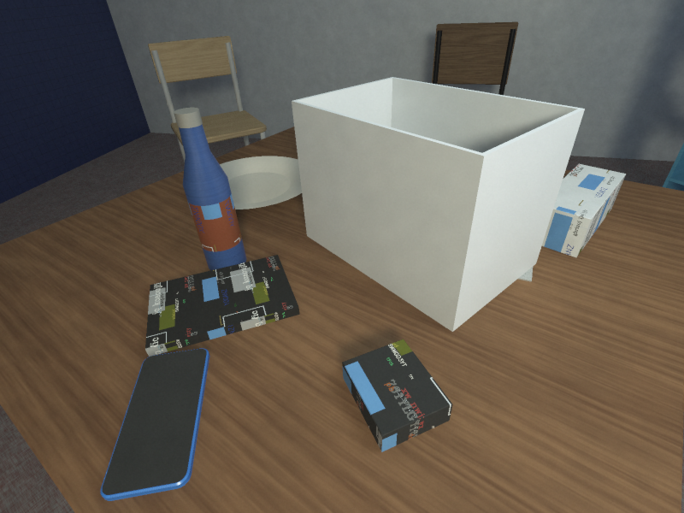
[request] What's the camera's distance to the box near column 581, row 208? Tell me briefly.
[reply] 55 centimetres, roughly.
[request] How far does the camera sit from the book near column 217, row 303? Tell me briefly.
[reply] About 50 centimetres from the camera.
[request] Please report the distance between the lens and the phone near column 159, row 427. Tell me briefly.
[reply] Roughly 37 centimetres from the viewpoint.
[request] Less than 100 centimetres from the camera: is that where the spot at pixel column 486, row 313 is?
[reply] Yes
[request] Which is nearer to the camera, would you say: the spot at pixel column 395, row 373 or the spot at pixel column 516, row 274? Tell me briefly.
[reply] The spot at pixel column 395, row 373 is closer to the camera.
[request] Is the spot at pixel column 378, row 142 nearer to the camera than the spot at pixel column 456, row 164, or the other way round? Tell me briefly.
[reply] The spot at pixel column 456, row 164 is closer.
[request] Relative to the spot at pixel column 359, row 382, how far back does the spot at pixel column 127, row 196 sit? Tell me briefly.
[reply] Depth difference is 44 centimetres.
